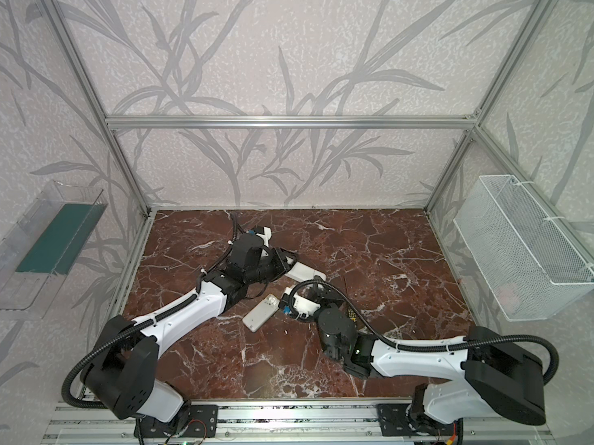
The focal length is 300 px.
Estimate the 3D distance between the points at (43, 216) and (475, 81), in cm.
126.0
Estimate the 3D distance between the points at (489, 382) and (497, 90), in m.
0.861
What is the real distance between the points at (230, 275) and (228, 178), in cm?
59.9
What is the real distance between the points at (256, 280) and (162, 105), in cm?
65.5
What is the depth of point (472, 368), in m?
0.445
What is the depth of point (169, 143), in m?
1.058
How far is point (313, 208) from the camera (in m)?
1.276
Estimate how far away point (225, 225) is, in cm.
120.0
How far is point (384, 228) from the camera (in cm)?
118.4
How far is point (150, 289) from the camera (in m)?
1.012
